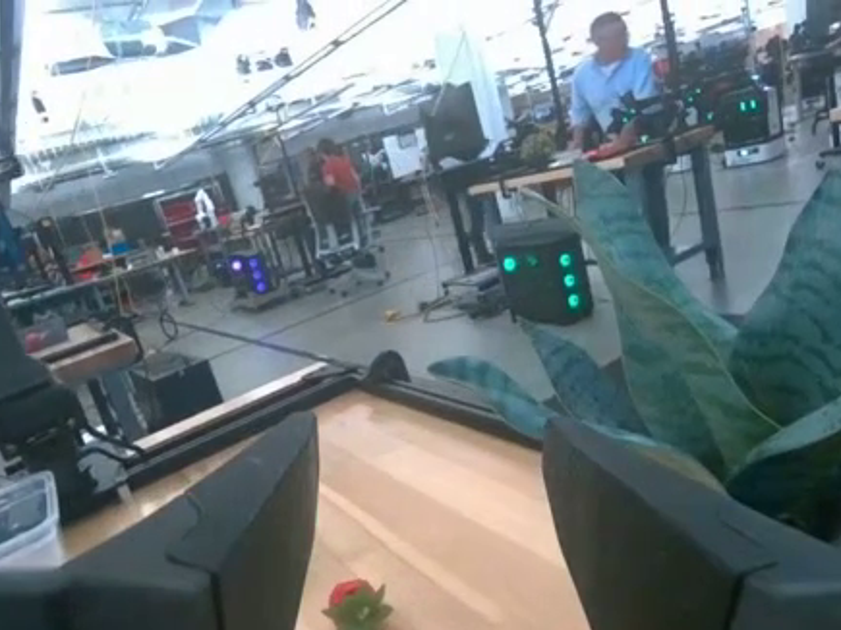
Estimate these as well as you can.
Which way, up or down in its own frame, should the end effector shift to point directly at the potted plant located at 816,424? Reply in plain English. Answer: For pointing at the potted plant located at 816,424, the required vertical shift in the tool frame is down.
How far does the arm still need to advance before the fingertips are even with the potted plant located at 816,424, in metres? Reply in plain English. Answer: The fingertips would draw even with the potted plant located at 816,424 after a forward move of 0.050 m.
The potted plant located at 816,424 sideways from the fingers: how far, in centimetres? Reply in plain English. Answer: The sideways correction needed to align the end effector with the potted plant located at 816,424 is 10.4 cm to the right.
